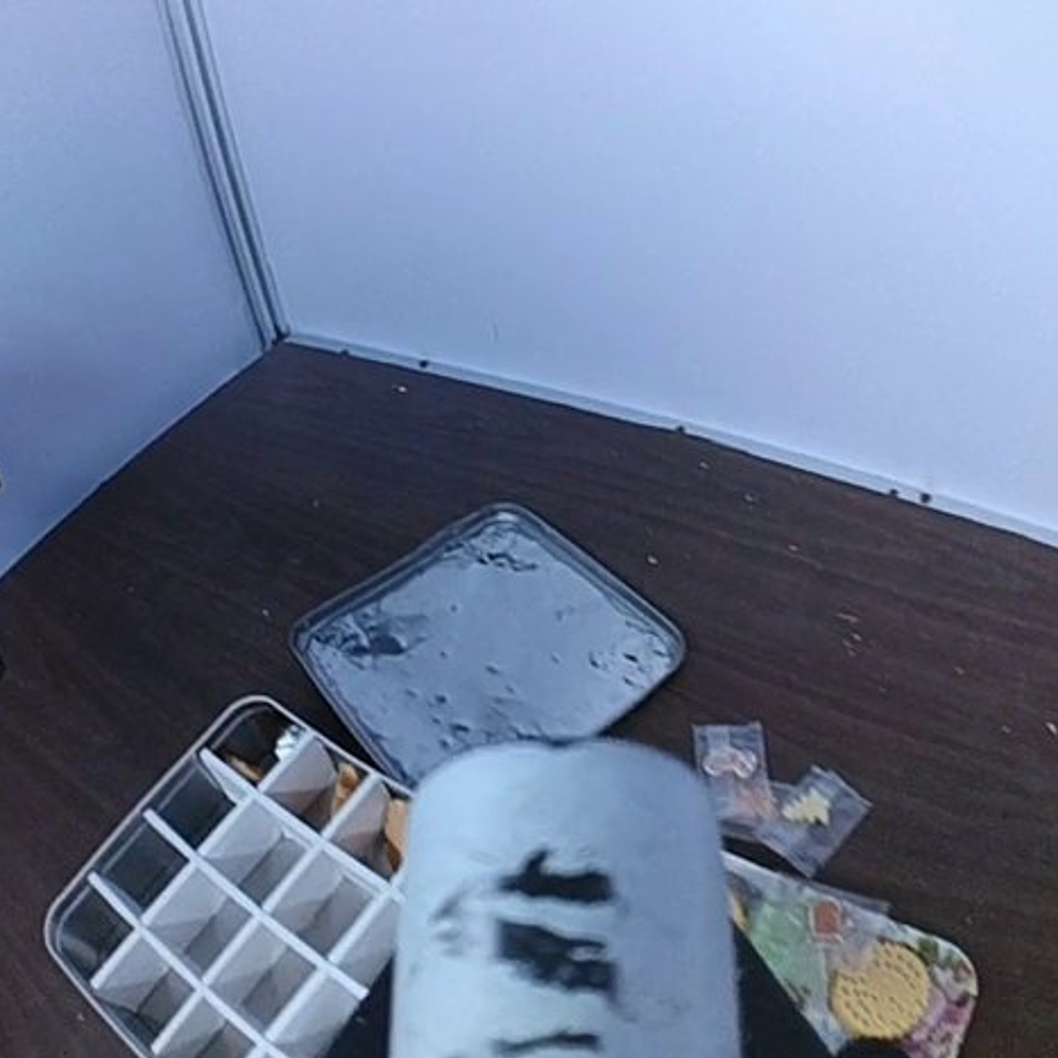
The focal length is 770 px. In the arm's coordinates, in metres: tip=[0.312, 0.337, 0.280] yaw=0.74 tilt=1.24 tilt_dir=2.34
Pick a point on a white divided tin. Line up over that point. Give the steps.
White divided tin: at (227, 929)
Where the gripper would land: below the picture
Gap right in the picture ≈ -0.188 m
Gap up in the picture ≈ 0.073 m
Picture right, in the arm's axes = (cos(yaw), sin(yaw)) = (cos(0.74), sin(0.74)) = (0.738, 0.674)
Picture up, in the arm's axes = (-sin(yaw), cos(yaw)) = (-0.674, 0.738)
Move = gap right * picture right + gap up * picture up = -0.188 * (0.738, 0.674) + 0.073 * (-0.674, 0.738) = (-0.188, -0.073) m
Target = tip + move = (0.312, 0.337) + (-0.188, -0.073) = (0.124, 0.264) m
Length of the move = sqrt((-0.188)^2 + (-0.073)^2) = 0.202 m
Lined up to begin with (within 0.02 m)? 0.202 >= 0.02, so no
